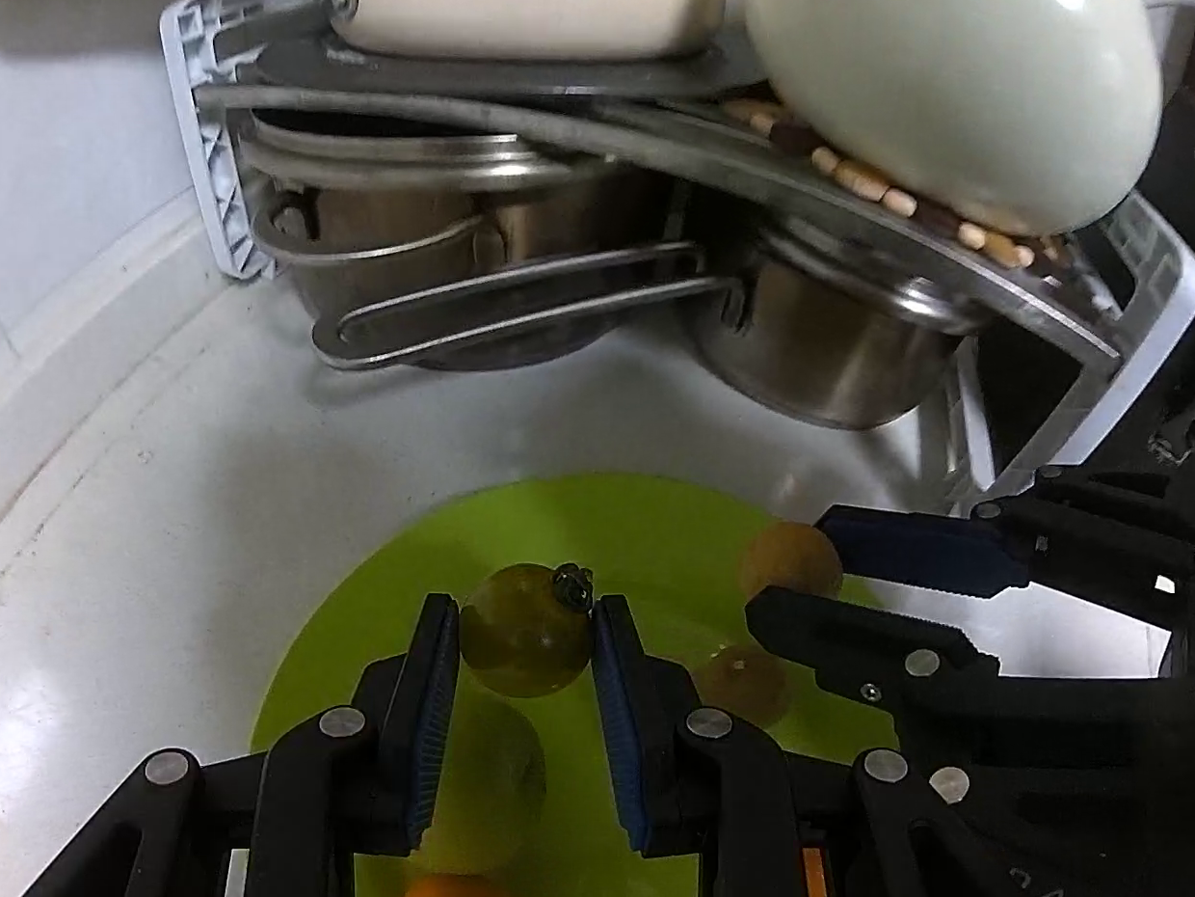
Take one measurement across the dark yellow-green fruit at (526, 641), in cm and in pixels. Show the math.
Actual span ~ 2.8 cm
Edges: (526, 562), (526, 698)
Span in pixels = 698 - 562 = 136 px
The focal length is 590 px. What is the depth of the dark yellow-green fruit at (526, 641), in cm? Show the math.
Depth = focal length * actual span / span in pixels = 590 * 2.8 / 136 = 12.1 cm
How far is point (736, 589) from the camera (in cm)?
19.3
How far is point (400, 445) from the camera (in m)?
0.242
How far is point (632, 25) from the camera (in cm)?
16.1
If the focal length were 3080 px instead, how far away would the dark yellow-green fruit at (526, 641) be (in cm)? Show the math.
Depth = focal length * actual span / span in pixels = 3080 * 2.8 / 136 = 63.4 cm
